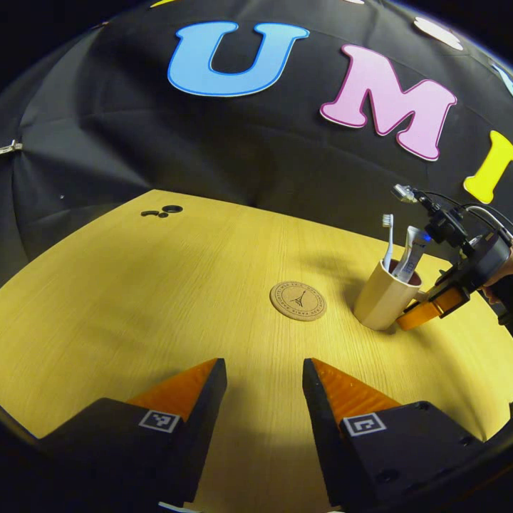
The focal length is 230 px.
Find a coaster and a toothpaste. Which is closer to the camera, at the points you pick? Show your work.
Coaster: pixel (298, 301), depth ≈ 33.9 cm
Toothpaste: pixel (411, 253), depth ≈ 29.1 cm
Depths: 29.1 < 33.9
Closer: toothpaste
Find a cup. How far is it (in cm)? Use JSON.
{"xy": [381, 296], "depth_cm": 29.5}
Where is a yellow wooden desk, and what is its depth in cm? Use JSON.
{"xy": [120, 314], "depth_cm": 23.3}
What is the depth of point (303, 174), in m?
0.553
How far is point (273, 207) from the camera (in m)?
0.636
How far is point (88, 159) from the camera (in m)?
0.431
